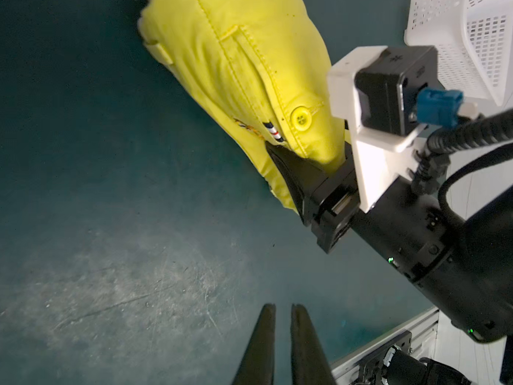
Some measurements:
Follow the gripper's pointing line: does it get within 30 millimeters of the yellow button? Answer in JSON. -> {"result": false}
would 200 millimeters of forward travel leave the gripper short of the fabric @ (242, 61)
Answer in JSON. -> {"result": false}
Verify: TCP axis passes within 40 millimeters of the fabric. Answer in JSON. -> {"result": false}
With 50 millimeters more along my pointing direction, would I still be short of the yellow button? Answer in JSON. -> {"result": true}
